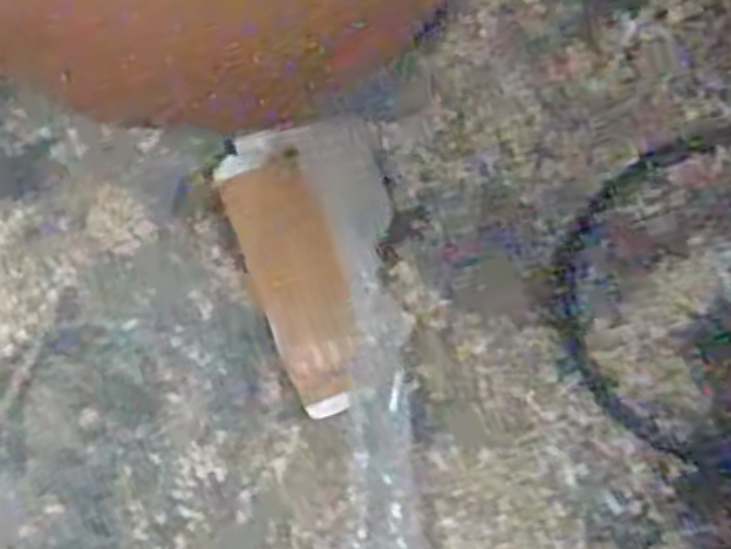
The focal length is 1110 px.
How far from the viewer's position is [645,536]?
45.7 centimetres

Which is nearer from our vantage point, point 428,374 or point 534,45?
point 428,374

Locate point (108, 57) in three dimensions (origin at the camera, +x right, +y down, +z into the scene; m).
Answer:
(-0.121, -0.102, 0.514)

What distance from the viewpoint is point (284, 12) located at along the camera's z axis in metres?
0.508

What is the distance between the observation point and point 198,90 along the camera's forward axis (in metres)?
0.509

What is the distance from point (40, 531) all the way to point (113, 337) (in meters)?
0.087

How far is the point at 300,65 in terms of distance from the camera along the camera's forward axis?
50.5cm

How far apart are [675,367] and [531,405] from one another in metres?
0.064

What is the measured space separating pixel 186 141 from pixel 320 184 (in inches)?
2.69

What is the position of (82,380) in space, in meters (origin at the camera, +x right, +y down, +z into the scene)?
(-0.123, 0.046, 0.472)

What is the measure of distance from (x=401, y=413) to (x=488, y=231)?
0.326 ft

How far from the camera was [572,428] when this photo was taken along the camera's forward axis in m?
0.468

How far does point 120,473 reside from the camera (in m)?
0.458

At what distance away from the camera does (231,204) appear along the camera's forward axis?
1.618 ft

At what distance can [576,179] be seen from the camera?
50.9cm

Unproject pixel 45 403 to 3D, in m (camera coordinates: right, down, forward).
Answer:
(-0.137, 0.055, 0.468)

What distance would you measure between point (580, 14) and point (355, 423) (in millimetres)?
222

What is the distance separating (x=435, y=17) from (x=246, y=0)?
0.088 meters

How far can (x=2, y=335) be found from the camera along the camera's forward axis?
47.6cm
